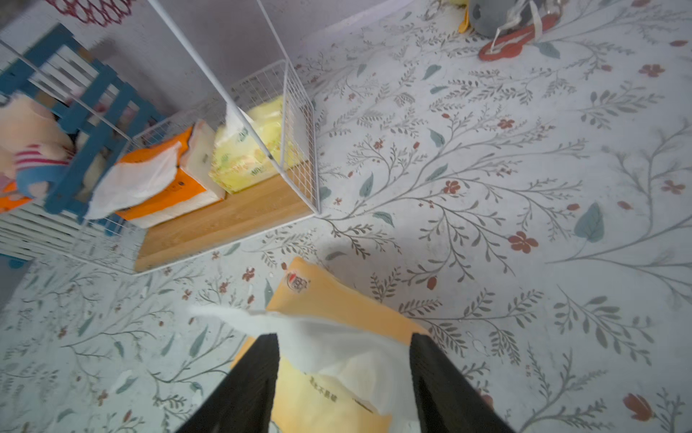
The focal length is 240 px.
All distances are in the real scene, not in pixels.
How much distance lies between pixel (609,87) and pixel (541,94), point to point? 5.4 centimetres
How far from the camera would you say pixel (227,158) is? 31.5 centimetres
Of pixel (332,406) and pixel (600,65), is the latter farther from the camera? yes
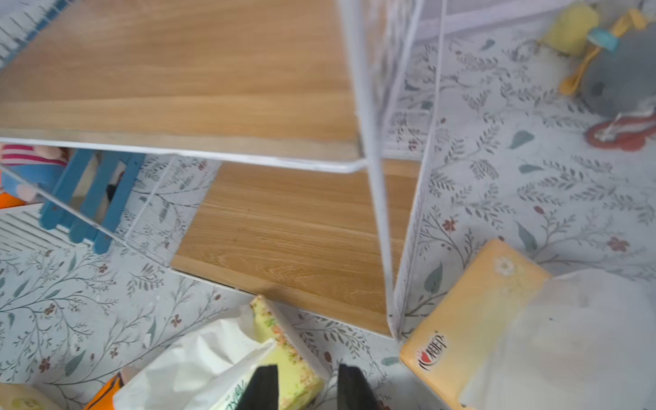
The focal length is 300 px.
How much distance lies between pixel (388,370) and pixel (220,377), point to point? 15.1 centimetres
How far from the camera would you say pixel (220,377) is? 23.9 centimetres
Of pixel (525,353) and pixel (569,229), is the latter farther from the camera? yes
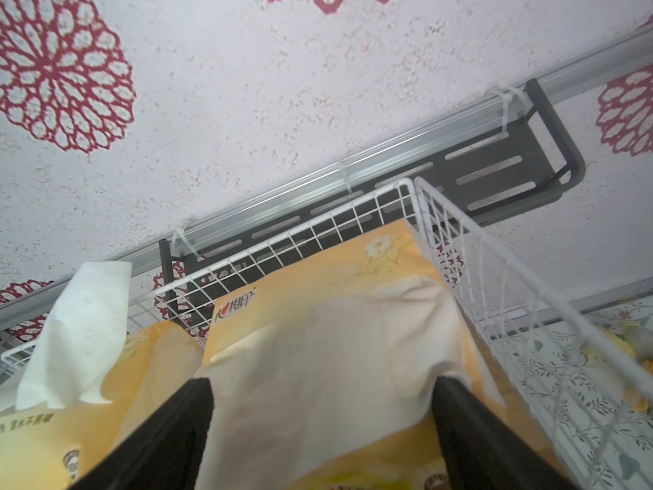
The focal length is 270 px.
How much distance lies between pixel (609,334) and pixel (540,369), point to point? 10.9 centimetres
How far from the camera would you say pixel (337,107) is? 33.2 centimetres
Of pixel (461,358) and pixel (609,334), is the latter farther from the camera? yes
